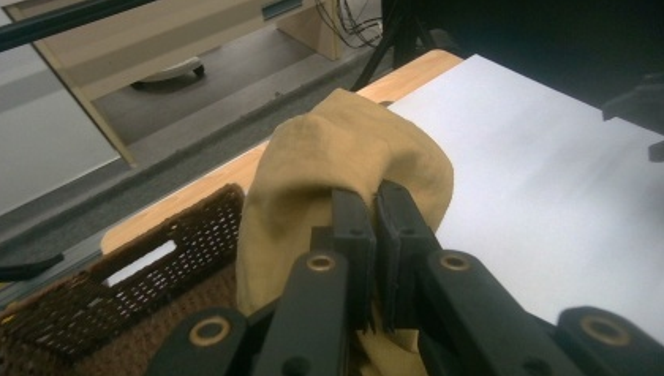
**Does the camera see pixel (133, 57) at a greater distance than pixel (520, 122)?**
Yes.

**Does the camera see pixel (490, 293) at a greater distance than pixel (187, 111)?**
No.

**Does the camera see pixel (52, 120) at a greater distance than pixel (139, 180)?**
No.

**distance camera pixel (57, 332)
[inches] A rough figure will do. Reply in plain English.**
The camera is 14 inches from pixel (57, 332).

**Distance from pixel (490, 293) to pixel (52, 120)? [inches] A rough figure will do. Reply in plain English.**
60 inches or so.

